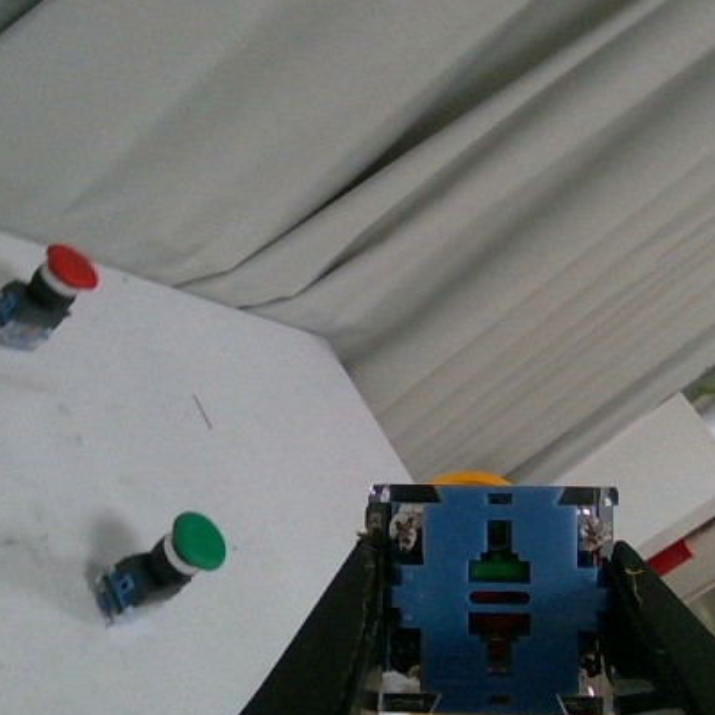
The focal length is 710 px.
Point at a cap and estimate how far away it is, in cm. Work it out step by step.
Location: (199, 544)
Edges: (175, 519), (221, 565)
Size in the image = sqrt((221 - 175)^2 + (565 - 519)^2) = 65 px
True size: about 3.6 cm
Depth = focal length * true size / size in the image = 710 * 3.6 / 65 = 39.3 cm
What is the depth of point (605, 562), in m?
0.093
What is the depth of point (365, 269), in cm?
85.4
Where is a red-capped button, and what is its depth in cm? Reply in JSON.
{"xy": [68, 263], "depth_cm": 47.4}
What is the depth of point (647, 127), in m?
0.899
